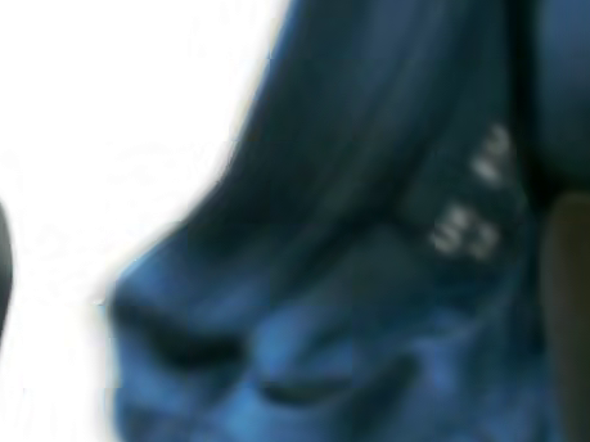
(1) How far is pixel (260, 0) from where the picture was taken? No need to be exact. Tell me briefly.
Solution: 7 inches.
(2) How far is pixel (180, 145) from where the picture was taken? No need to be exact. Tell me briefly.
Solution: 8 inches.
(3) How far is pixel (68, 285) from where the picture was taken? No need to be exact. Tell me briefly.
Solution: 9 inches.
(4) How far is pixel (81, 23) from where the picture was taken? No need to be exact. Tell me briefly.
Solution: 9 inches.
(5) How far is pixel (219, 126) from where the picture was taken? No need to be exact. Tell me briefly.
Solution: 8 inches.
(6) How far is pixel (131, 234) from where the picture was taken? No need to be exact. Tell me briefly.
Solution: 9 inches.
